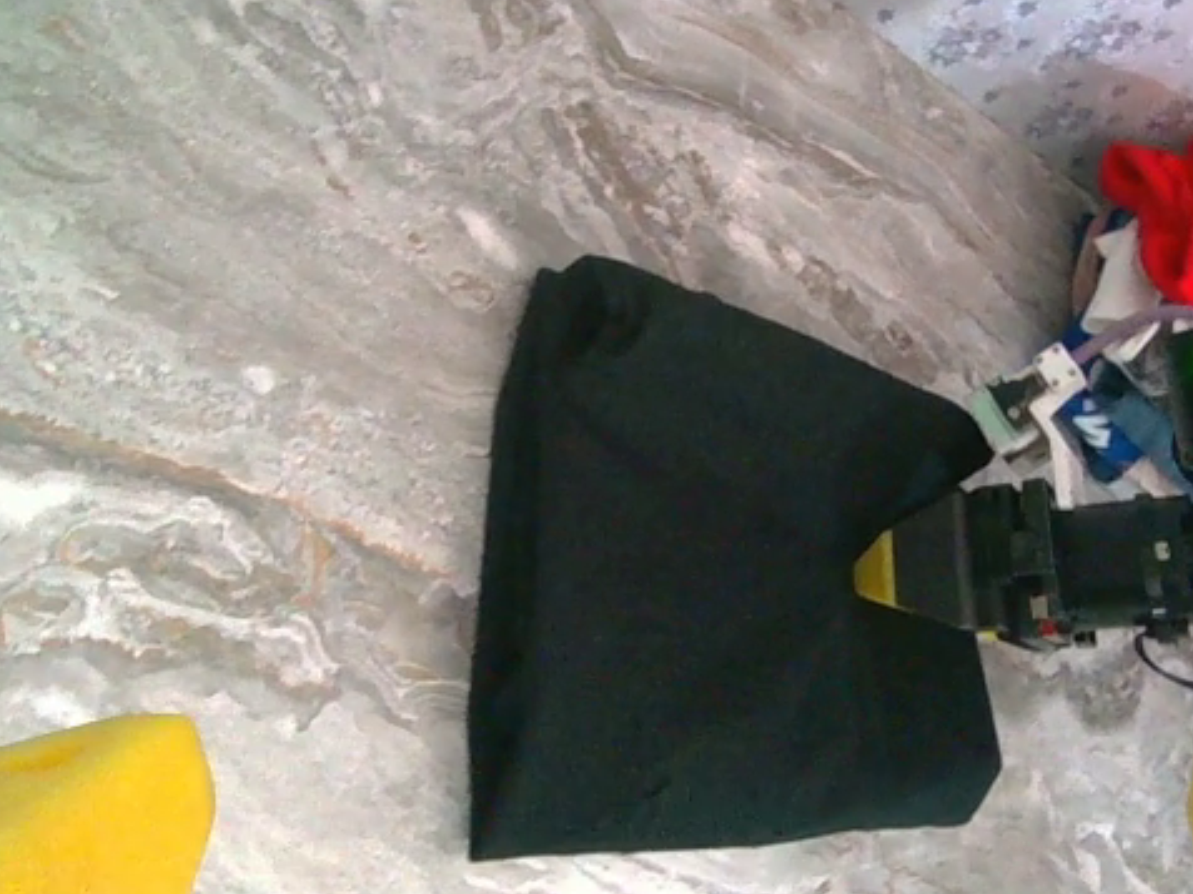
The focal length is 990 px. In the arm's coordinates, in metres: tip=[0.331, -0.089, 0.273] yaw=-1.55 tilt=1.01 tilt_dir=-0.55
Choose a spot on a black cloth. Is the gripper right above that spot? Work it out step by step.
Black cloth: at (690, 687)
Where the gripper would land: (116, 761)
Offset right in the picture ≈ 0.202 m
Offset up in the picture ≈ 0.029 m
Picture right, in the arm's axes = (cos(yaw), sin(yaw)) = (cos(-1.55), sin(-1.55)) = (0.021, -1.000)
Picture up, in the arm's axes = (-sin(yaw), cos(yaw)) = (1.000, 0.021)
Move = offset right × picture right + offset up × picture up = 0.202 × (0.021, -1.000) + 0.029 × (1.000, 0.021) = (0.033, -0.201) m
New position = tip + move = (0.331, -0.089) + (0.033, -0.201) = (0.364, -0.290) m
Distance to move = √(0.033² + (-0.201)²) = 0.204 m
Lined up (within 0.02 m)? 0.204 ≥ 0.02, so no
